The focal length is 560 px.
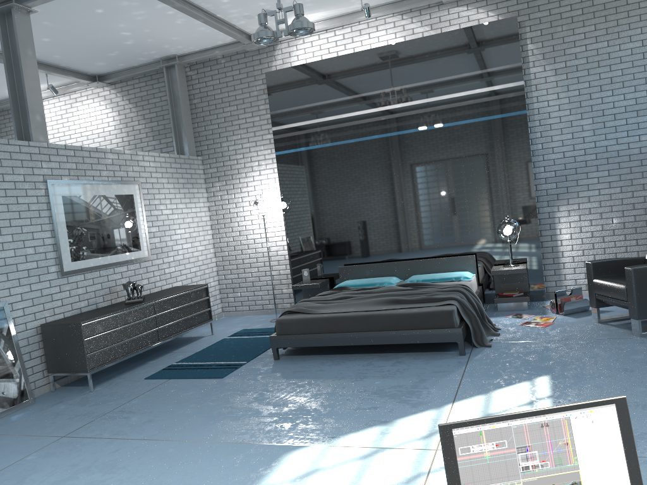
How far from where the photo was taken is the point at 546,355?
476cm

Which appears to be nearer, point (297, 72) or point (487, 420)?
point (487, 420)

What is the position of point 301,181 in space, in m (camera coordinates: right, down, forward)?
(-0.32, -0.86, 7.92)

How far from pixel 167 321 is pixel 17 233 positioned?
192cm

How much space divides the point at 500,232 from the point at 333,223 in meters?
2.26

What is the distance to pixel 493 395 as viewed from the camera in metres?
3.98

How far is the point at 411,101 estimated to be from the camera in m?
7.29

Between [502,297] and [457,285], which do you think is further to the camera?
[502,297]

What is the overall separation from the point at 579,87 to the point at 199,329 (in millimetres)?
5853

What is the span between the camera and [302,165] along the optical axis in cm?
789

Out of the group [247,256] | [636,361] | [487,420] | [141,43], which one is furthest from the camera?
[247,256]

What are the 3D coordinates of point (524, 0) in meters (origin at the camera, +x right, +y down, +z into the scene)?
(2.46, -2.96, 6.85)

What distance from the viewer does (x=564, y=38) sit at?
6740mm

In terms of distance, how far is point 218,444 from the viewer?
3.69m

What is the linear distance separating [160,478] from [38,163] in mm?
3801

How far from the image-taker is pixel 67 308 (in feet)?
19.3

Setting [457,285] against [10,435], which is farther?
[457,285]

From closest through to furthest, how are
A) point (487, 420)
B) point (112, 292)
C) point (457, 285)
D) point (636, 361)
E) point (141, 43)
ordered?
point (487, 420)
point (636, 361)
point (457, 285)
point (112, 292)
point (141, 43)

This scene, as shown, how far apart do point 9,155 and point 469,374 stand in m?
4.70

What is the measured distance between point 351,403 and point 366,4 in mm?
4696

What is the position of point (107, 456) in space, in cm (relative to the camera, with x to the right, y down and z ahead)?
(-144, 142, 372)

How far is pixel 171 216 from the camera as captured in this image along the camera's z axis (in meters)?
7.74

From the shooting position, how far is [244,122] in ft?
27.2
